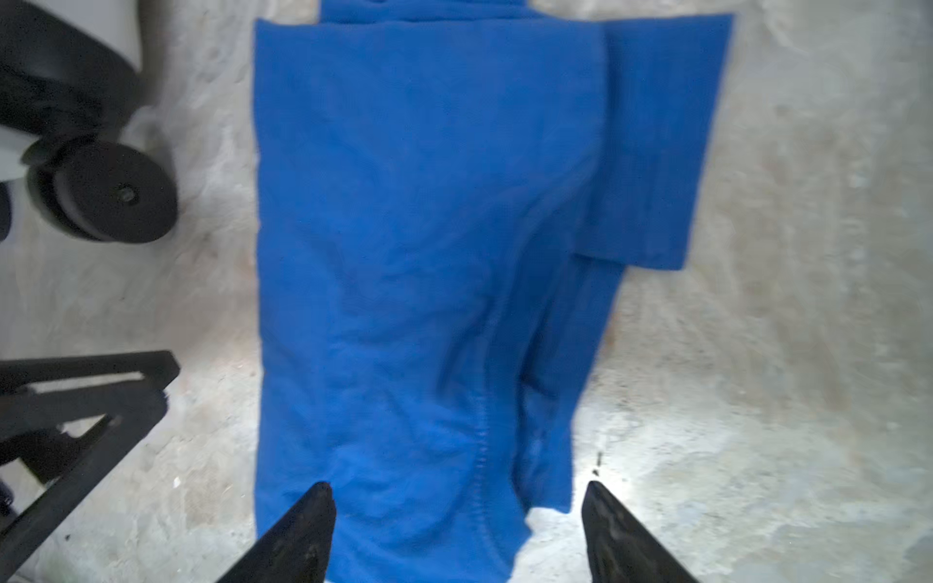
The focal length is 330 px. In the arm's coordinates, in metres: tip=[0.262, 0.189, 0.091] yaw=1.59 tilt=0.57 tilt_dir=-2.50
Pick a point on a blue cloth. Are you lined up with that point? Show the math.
Blue cloth: at (429, 226)
Where the gripper would land: (494, 424)
Gap right in the picture ≈ -0.028 m
Gap up in the picture ≈ 0.088 m
Picture right, in the arm's axes = (cos(yaw), sin(yaw)) = (cos(1.59), sin(1.59)) = (-0.019, 1.000)
Picture up, in the arm's axes = (-sin(yaw), cos(yaw)) = (-1.000, -0.019)
Move = gap right · picture right + gap up · picture up = -0.028 · (-0.019, 1.000) + 0.088 · (-1.000, -0.019) = (-0.087, -0.030) m
Target = tip + move = (0.262, 0.189) + (-0.087, -0.030) = (0.175, 0.159) m
Distance to move = √((-0.087)² + (-0.030)²) = 0.092 m
Lined up (within 0.02 m)? 0.092 ≥ 0.02, so no
